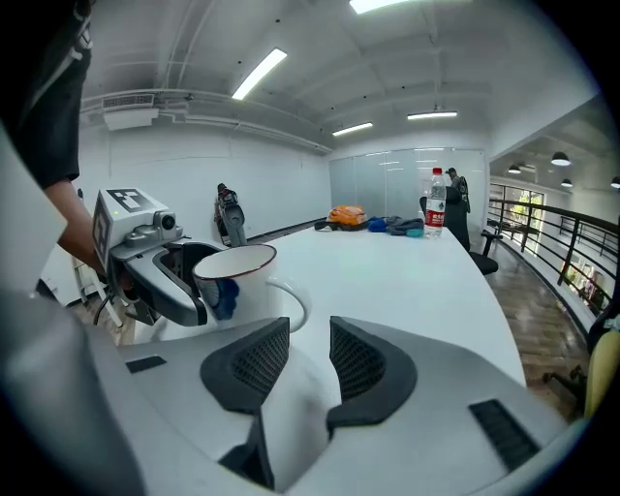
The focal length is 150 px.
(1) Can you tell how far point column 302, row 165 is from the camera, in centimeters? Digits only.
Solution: 471.4
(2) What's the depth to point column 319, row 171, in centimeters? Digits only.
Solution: 534.8
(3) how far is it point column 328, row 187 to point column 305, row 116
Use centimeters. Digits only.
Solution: 284.6
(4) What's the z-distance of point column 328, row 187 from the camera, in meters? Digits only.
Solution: 5.893
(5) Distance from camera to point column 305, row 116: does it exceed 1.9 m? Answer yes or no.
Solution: yes
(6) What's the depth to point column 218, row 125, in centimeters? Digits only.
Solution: 235.9
